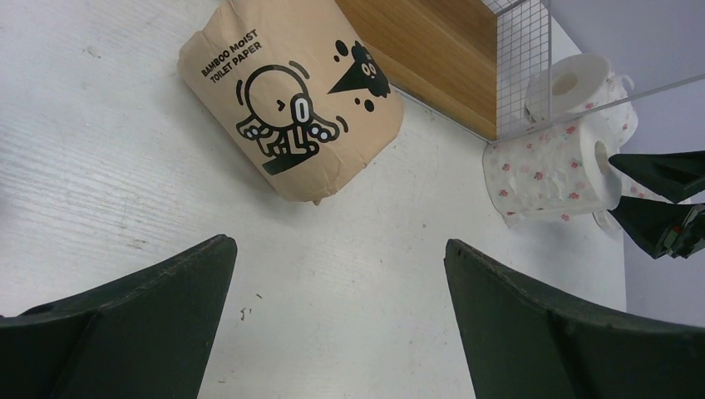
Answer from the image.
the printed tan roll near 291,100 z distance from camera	0.19 meters.
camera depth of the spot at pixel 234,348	0.24 meters.
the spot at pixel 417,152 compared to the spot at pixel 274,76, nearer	The spot at pixel 274,76.
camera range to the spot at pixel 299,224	0.29 meters.
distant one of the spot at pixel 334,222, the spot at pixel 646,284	The spot at pixel 646,284.
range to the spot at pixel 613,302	0.64 meters.
